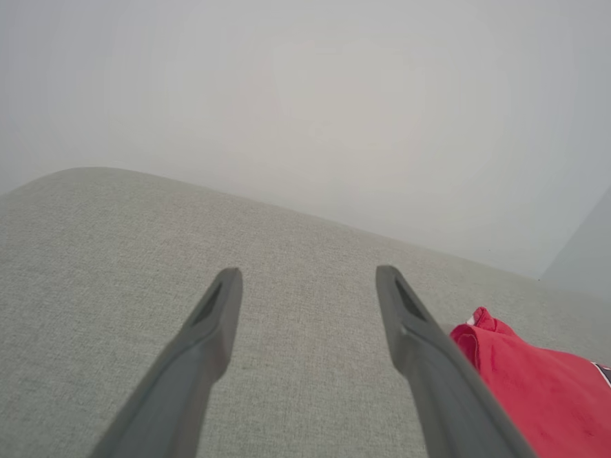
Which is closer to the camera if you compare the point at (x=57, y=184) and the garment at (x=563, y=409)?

The garment at (x=563, y=409)

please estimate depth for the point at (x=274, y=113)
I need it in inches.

25.7in

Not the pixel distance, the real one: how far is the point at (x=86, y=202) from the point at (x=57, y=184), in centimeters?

6.9cm

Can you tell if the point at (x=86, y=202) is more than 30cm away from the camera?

Yes

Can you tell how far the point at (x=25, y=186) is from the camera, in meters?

0.418m

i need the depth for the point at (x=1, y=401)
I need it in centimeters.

19.0cm

